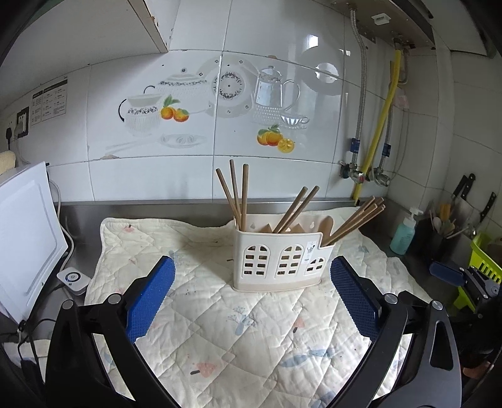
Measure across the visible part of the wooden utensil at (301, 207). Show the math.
Actual size ≈ 9.4 cm
Endpoints: (280, 233), (318, 186)
Apparent size = √((318 − 280)² + (233 − 186)²) = 60 px
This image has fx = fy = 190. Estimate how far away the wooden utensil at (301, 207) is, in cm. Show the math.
Distance from the camera = focal length × actual size ÷ apparent size = 190 × 9.4 ÷ 60 = 29.8 cm
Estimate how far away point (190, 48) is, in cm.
30.8
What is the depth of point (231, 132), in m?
0.419
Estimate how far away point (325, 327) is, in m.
0.276
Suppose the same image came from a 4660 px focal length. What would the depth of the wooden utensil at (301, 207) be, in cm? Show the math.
Distance from the camera = focal length × actual size ÷ apparent size = 4660 × 9.4 ÷ 60 = 730.1 cm
